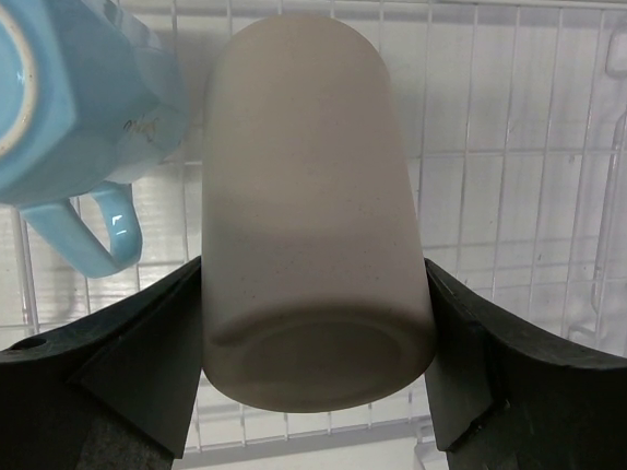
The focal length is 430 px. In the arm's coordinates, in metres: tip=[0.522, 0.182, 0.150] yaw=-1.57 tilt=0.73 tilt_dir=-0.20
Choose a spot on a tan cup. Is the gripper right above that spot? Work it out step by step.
Tan cup: at (318, 320)
Spot straight below the gripper: (313, 267)
Gap right in the picture ~ -0.005 m
Gap up in the picture ~ 0.001 m
Picture right, in the arm's axes = (cos(yaw), sin(yaw)) = (cos(-1.57), sin(-1.57)) = (0.001, -1.000)
Picture up, in the arm's axes = (-sin(yaw), cos(yaw)) = (1.000, 0.001)
Move = gap right * picture right + gap up * picture up = -0.005 * (0.001, -1.000) + 0.001 * (1.000, 0.001) = (0.001, 0.005) m
Goal = tip + move = (0.522, 0.182) + (0.001, 0.005) = (0.523, 0.187) m
Length of the move = sqrt(0.001**2 + 0.005**2) = 0.005 m
Lined up (within 0.02 m)? 0.005 < 0.02, so yes
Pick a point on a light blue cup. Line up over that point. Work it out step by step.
Light blue cup: at (78, 98)
Spot straight below the gripper: (313, 267)
Gap right in the picture ~ -0.064 m
Gap up in the picture ~ 0.054 m
Picture right, in the arm's axes = (cos(yaw), sin(yaw)) = (cos(-1.57), sin(-1.57)) = (0.001, -1.000)
Picture up, in the arm's axes = (-sin(yaw), cos(yaw)) = (1.000, 0.001)
Move = gap right * picture right + gap up * picture up = -0.064 * (0.001, -1.000) + 0.054 * (1.000, 0.001) = (0.054, 0.064) m
Goal = tip + move = (0.522, 0.182) + (0.054, 0.064) = (0.576, 0.246) m
Length of the move = sqrt(0.054**2 + 0.064**2) = 0.084 m
Lined up already (within 0.02 m)? 0.084 >= 0.02, so no
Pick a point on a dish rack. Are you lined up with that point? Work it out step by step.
Dish rack: at (532, 93)
Spot straight below the gripper: (313, 267)
Gap right in the picture ~ 0.169 m
Gap up in the picture ~ 0.075 m
Picture right, in the arm's axes = (cos(yaw), sin(yaw)) = (cos(-1.57), sin(-1.57)) = (0.001, -1.000)
Picture up, in the arm's axes = (-sin(yaw), cos(yaw)) = (1.000, 0.001)
Move = gap right * picture right + gap up * picture up = 0.169 * (0.001, -1.000) + 0.075 * (1.000, 0.001) = (0.075, -0.169) m
Goal = tip + move = (0.522, 0.182) + (0.075, -0.169) = (0.597, 0.013) m
Length of the move = sqrt(0.075**2 + (-0.169)**2) = 0.185 m
Lined up (within 0.02 m)? 0.185 >= 0.02, so no
